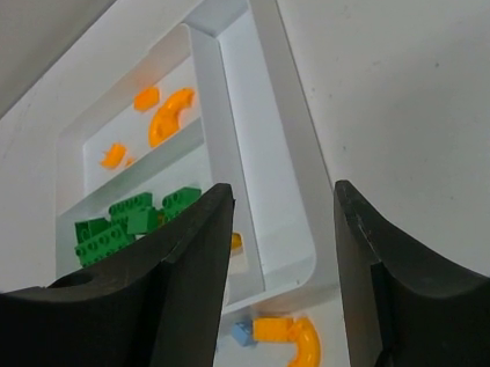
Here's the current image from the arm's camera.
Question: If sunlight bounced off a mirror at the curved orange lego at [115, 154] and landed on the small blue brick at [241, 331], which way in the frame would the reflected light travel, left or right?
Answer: right

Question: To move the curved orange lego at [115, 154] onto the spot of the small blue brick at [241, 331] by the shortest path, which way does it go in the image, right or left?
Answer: right

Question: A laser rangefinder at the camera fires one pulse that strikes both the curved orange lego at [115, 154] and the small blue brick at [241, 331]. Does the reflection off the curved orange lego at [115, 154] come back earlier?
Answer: no

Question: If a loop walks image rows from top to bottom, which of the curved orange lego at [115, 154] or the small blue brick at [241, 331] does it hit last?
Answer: the small blue brick

